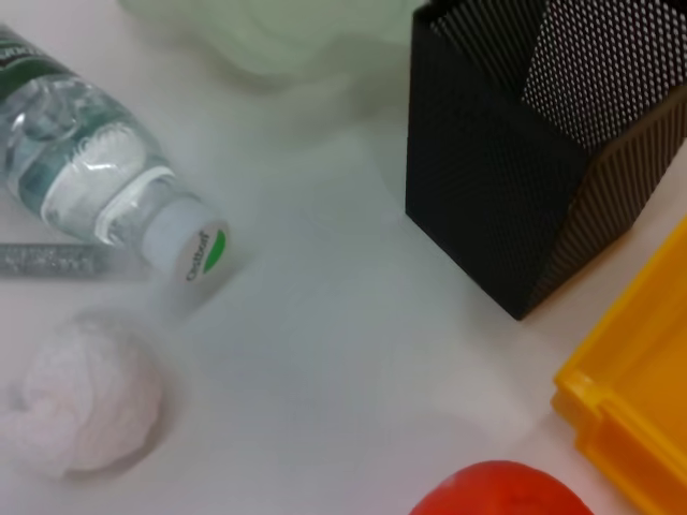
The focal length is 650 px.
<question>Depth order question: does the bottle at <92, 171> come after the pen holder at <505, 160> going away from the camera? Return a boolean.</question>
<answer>True</answer>
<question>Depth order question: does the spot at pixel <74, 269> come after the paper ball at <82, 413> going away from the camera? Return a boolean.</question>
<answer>True</answer>
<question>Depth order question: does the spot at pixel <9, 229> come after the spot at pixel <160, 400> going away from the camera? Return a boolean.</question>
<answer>True</answer>
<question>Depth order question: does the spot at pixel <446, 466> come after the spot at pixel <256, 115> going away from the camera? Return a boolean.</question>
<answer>False</answer>
